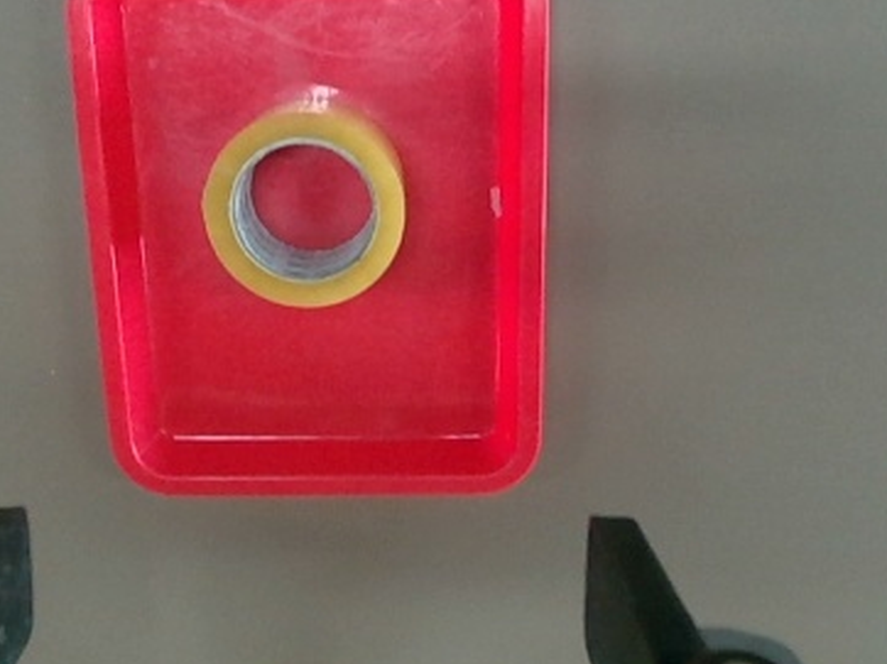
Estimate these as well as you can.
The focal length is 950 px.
the tape lateral side relative to the gripper: Left.
remaining gripper advance to the tape: 41 cm.
